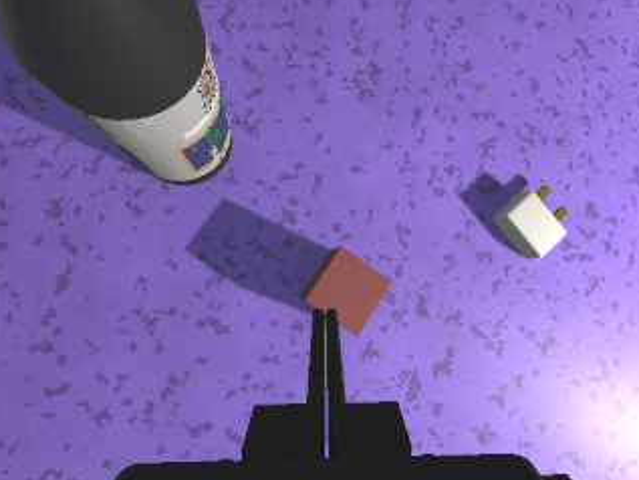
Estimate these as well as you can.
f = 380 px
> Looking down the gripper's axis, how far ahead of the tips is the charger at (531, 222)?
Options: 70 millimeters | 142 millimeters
142 millimeters
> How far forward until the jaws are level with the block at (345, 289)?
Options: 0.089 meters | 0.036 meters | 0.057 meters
0.089 meters
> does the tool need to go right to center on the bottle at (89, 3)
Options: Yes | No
No
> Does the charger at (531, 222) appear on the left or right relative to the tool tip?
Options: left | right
right
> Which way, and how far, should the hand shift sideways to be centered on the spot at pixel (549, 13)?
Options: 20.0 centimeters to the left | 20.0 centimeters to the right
20.0 centimeters to the right
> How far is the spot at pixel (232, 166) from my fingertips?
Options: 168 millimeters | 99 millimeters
168 millimeters
